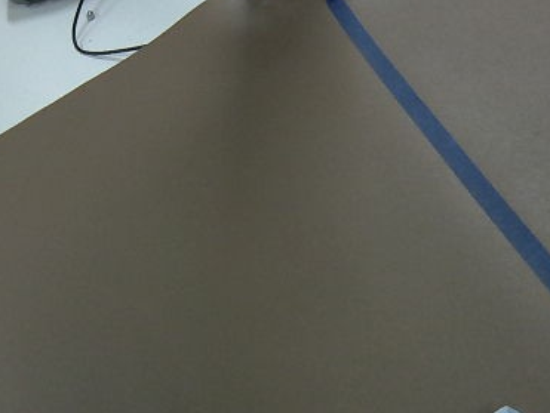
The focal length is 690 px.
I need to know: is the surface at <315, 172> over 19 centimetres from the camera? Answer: yes
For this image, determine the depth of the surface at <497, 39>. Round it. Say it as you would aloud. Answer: thirty-five centimetres
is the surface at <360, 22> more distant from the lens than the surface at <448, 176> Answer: yes
